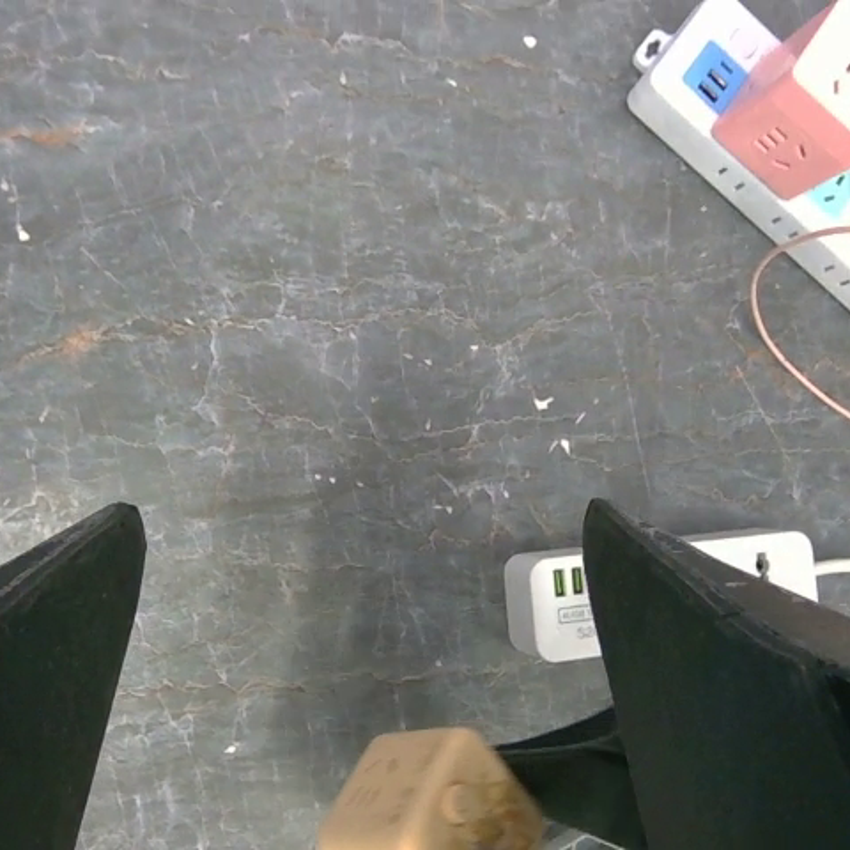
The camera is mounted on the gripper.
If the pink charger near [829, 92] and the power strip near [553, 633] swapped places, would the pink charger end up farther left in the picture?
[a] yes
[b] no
[a] yes
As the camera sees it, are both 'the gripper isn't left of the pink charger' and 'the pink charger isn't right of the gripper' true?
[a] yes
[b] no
[b] no
